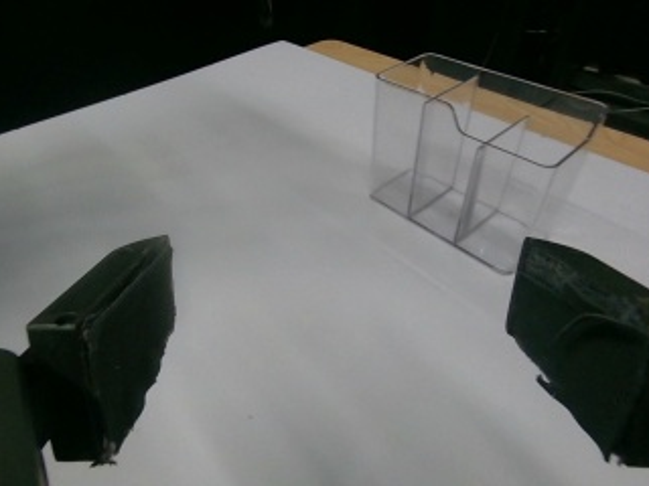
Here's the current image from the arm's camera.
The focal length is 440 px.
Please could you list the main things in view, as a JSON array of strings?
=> ["clear plastic organiser", "white table surface", "wood-coloured edge or surface", "two dark gripper fingers"]
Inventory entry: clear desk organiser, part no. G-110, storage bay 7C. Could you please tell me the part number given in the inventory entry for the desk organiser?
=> G-110
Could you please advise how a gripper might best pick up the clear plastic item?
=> Gently, by an upper wall
Order point (510, 33) and point (366, 274) by distance to the camera: which is closest?
=> point (366, 274)
i need the depth for point (266, 187)
In cm, please. Leave out the unit.
=> 37.7
I want the one farther from the camera, the organiser box seen at (479, 165) or point (508, 47).
=> point (508, 47)
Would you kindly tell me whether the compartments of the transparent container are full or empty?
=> They are empty
